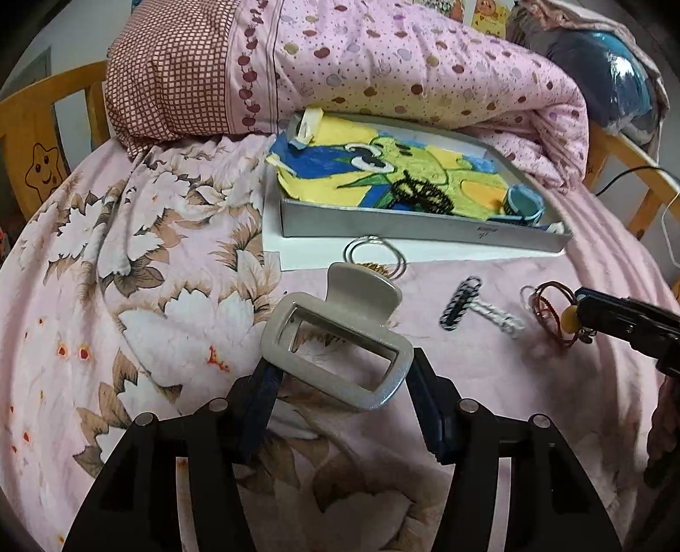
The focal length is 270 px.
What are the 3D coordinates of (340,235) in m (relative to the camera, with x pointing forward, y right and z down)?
(0.213, 0.001, -0.033)

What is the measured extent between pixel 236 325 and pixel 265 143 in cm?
27.1

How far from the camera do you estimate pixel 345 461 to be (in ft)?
0.337

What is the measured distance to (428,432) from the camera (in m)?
0.070

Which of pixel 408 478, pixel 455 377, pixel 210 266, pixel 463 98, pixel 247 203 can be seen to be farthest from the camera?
pixel 463 98

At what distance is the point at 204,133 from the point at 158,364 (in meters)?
0.351

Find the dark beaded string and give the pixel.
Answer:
(422, 196)

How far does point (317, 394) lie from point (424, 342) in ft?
0.243

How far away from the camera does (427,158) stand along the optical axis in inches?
13.65

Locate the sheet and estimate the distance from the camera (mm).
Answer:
(124, 276), 152 mm

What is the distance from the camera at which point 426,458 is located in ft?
0.344

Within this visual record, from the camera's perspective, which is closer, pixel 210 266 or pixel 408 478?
pixel 408 478

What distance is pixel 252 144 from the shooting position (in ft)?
1.034

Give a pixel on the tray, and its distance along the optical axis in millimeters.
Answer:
[383,228], 210 millimeters

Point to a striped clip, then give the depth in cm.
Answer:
(461, 304), 18.1 cm

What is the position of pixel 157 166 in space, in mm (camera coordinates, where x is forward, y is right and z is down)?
(274, -248, -152)

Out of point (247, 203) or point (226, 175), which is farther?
point (226, 175)

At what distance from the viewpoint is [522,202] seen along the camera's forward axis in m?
0.267

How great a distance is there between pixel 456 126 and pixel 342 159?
0.763ft

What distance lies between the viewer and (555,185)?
368 mm

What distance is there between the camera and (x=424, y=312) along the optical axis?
17.3cm
